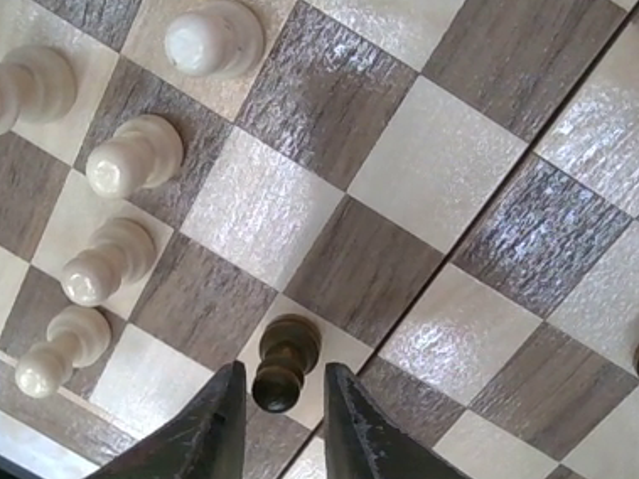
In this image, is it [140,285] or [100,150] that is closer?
[100,150]

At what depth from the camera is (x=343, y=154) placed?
15.2 cm

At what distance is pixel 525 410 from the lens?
0.167 metres

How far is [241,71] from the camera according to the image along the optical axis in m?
0.143

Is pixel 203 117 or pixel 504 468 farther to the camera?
pixel 504 468

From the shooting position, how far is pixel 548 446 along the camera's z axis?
0.170m

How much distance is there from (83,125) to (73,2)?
27mm

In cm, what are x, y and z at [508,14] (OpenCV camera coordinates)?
(3.8, -4.5, 13.8)

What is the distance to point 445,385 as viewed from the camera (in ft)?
0.551

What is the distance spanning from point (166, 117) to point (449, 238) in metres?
0.071

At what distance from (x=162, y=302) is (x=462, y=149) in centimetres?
8.4

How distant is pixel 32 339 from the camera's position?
181mm

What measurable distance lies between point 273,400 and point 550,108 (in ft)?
0.282

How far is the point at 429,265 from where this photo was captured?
0.158 meters

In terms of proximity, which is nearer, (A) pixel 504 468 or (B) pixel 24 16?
(B) pixel 24 16

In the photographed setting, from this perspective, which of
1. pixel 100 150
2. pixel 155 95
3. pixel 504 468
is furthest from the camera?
pixel 504 468

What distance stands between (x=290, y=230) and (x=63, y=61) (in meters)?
0.065

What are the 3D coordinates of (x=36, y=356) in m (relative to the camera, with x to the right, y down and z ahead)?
(-0.067, 0.028, 0.153)

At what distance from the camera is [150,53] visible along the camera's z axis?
150 mm

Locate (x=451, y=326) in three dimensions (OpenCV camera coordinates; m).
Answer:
(0.032, 0.021, 0.162)

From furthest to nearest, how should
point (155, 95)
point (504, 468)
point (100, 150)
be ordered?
1. point (504, 468)
2. point (155, 95)
3. point (100, 150)

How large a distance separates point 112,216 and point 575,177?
0.359 ft

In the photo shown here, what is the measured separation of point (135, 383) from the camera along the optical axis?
180mm
